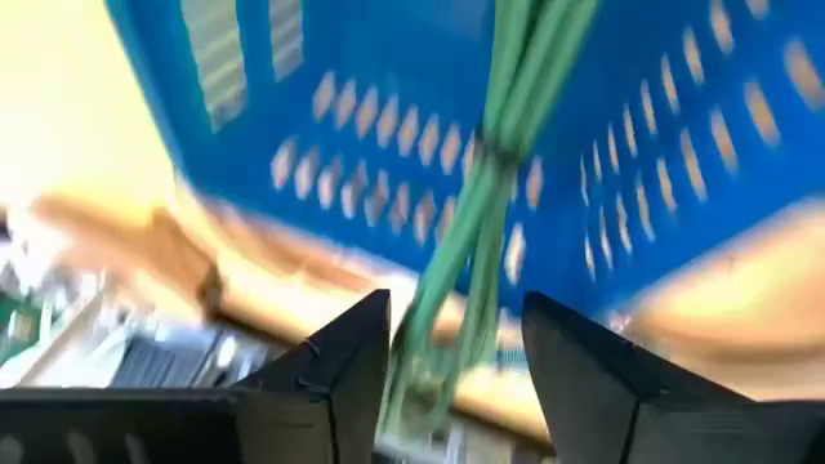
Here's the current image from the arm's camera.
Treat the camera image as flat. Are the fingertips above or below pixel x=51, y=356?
above
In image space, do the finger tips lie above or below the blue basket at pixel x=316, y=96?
below
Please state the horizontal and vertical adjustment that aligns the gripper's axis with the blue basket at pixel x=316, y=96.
left by 40 millimeters, up by 52 millimeters
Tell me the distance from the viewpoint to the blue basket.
123 millimeters
